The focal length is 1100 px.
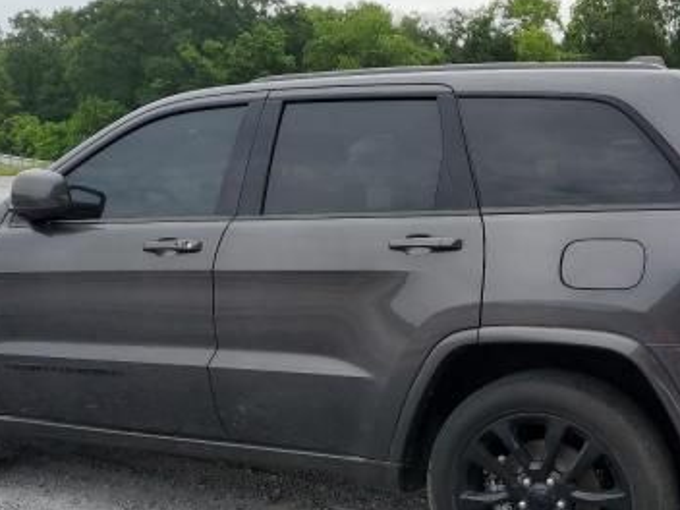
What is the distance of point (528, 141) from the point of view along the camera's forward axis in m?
3.66

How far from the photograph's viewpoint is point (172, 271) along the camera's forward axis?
4.15m

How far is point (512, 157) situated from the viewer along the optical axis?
367 centimetres

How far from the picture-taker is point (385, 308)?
370cm

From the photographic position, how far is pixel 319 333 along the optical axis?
3844 millimetres

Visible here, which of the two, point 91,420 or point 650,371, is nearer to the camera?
point 650,371

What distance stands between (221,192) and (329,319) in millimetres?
734

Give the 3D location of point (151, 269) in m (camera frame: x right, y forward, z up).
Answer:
(-0.72, 4.20, -0.06)

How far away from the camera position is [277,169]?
4122mm

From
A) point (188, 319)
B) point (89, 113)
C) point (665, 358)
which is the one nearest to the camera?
point (665, 358)

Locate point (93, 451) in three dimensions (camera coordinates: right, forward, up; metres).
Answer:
(-1.22, 5.40, -0.97)

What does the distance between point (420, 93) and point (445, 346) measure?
0.93 meters

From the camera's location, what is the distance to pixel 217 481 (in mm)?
4940

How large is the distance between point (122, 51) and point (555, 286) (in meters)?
77.0

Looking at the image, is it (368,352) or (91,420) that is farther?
(91,420)

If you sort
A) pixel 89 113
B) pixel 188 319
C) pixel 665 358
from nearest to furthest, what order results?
pixel 665 358, pixel 188 319, pixel 89 113

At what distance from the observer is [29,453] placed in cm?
540

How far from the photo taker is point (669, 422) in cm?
347

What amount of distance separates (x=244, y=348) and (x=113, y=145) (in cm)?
108

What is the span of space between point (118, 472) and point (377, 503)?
4.17ft

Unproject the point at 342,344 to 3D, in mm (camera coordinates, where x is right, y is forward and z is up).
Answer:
(10, 3802, -313)

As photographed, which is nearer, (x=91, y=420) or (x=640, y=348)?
(x=640, y=348)

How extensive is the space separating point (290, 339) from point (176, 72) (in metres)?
73.1
